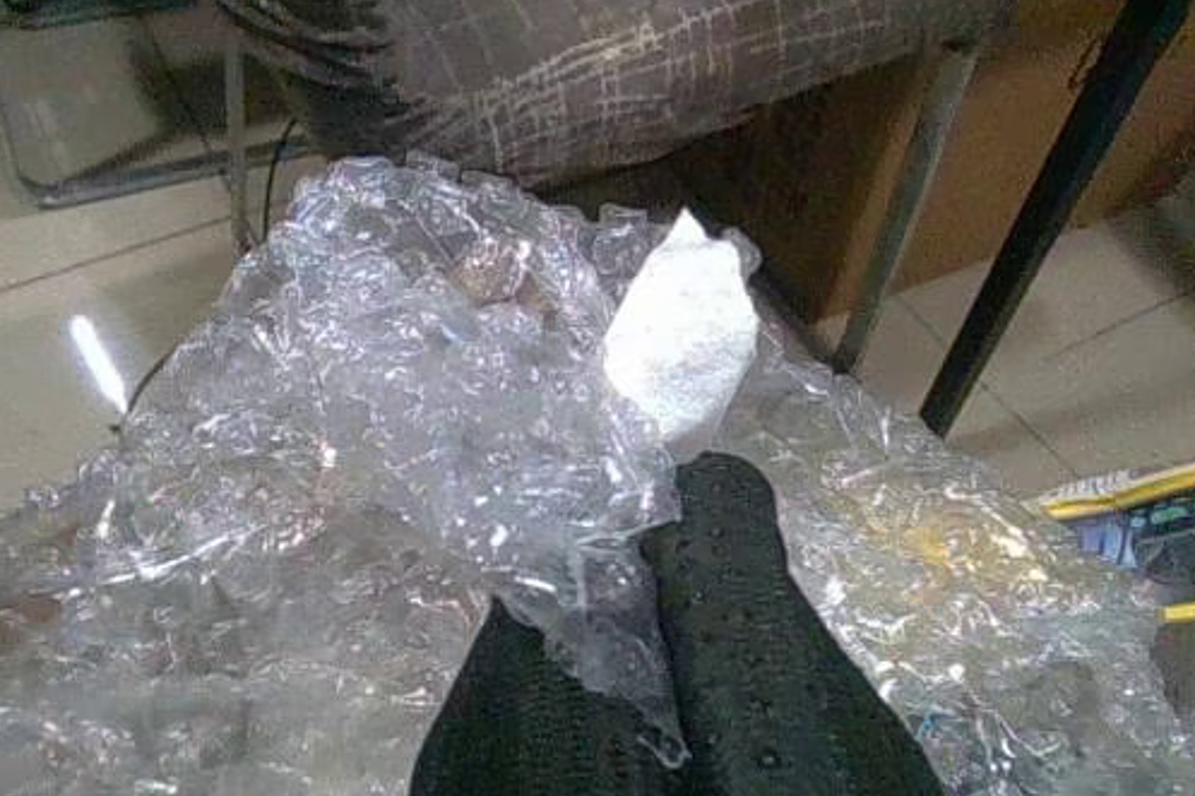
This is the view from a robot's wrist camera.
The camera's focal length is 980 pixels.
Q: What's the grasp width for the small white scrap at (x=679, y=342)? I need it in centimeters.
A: It measures about 1.3 cm.
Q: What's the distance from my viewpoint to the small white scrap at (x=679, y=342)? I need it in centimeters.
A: Looks like 8.7 cm.
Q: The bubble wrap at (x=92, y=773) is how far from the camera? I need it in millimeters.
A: Somewhere near 109 mm.
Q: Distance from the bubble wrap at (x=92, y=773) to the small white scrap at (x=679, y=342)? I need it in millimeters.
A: I get 80 mm.
